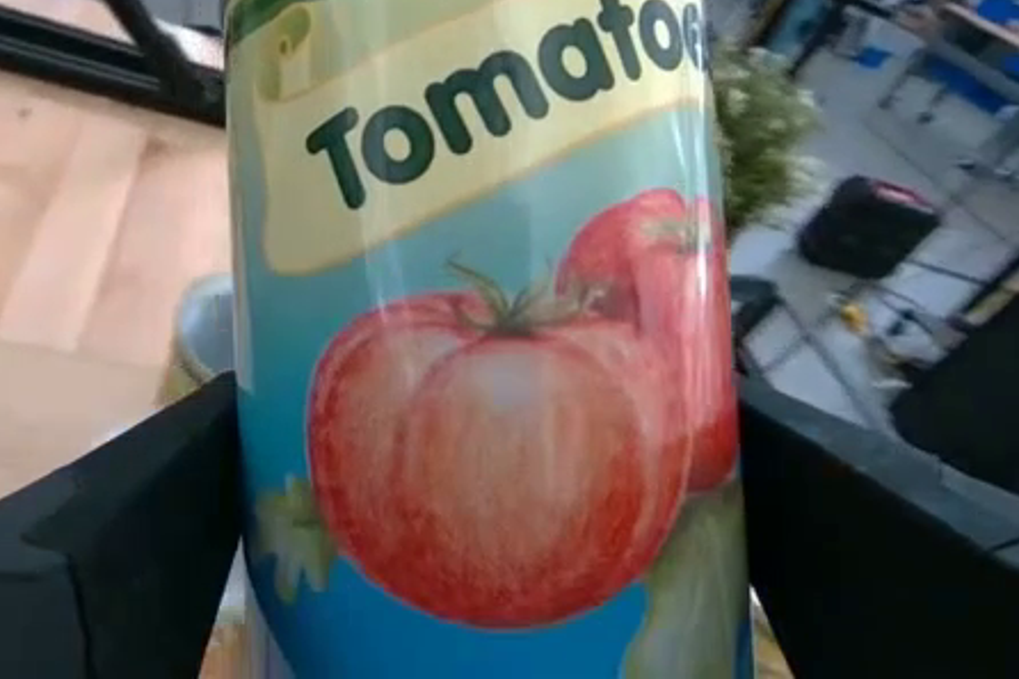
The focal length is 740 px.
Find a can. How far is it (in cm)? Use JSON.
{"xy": [483, 293], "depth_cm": 7.4}
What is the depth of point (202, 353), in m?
0.262
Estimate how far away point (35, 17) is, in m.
0.638
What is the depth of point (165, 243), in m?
0.510
